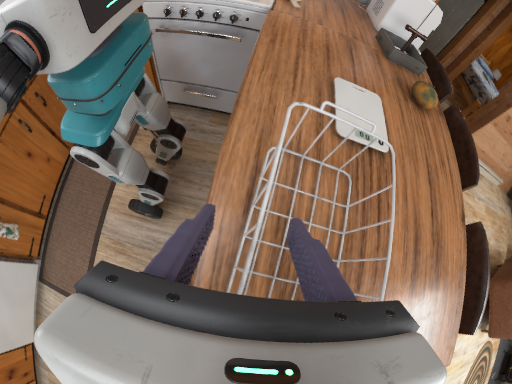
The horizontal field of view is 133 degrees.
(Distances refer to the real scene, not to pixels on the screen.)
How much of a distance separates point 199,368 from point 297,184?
1.386ft

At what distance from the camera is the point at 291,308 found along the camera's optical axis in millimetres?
69

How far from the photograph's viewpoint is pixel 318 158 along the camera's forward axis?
1.581ft

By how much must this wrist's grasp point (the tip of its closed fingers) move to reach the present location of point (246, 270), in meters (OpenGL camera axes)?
(-0.007, -0.058, -0.031)

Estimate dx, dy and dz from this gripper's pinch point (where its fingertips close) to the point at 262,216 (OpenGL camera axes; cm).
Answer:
(1.1, 0.1, -5.2)

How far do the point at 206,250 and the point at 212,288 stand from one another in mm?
70

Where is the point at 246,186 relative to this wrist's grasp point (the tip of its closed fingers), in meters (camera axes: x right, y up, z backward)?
(-0.015, 0.040, -0.227)

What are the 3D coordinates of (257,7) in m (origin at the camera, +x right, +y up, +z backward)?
(0.006, 0.763, -0.692)

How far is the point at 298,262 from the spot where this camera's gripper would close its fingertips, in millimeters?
66

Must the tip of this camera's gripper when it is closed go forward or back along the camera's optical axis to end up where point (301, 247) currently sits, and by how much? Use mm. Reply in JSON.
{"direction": "back", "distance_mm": 51}

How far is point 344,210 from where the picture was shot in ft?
1.493

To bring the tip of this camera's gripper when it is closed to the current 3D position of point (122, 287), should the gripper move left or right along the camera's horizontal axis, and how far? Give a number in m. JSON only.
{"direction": "left", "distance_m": 0.041}

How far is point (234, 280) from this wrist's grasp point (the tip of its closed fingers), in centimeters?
21.7

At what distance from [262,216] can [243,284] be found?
0.269 feet

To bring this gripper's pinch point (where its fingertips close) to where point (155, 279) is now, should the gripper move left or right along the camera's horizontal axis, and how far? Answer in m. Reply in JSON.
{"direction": "left", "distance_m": 0.033}

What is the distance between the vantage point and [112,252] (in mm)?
1125

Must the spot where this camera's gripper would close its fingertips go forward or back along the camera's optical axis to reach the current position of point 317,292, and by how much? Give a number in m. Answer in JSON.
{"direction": "back", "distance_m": 0.098}

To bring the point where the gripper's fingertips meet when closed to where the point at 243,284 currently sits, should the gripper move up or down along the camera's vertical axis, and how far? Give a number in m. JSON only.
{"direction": "down", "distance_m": 0.074}

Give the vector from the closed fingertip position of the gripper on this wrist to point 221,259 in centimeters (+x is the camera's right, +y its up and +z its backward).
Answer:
(-5.8, -9.2, -17.7)
